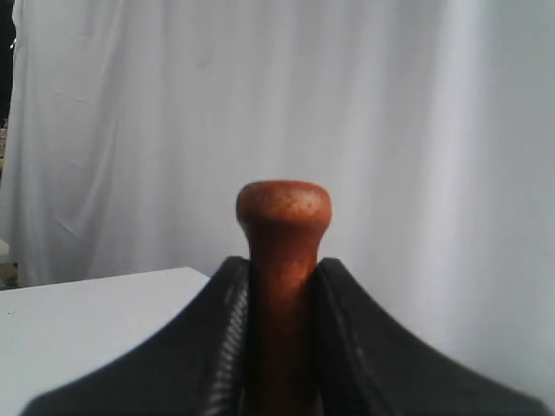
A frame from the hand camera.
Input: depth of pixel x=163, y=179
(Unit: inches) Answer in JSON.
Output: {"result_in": 49.0}
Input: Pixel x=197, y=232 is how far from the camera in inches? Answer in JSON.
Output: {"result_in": 45.4}
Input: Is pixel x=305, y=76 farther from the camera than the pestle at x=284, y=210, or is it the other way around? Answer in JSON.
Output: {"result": "pixel x=305, y=76"}
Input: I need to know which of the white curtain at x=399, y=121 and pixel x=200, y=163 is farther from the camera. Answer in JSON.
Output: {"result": "pixel x=200, y=163"}
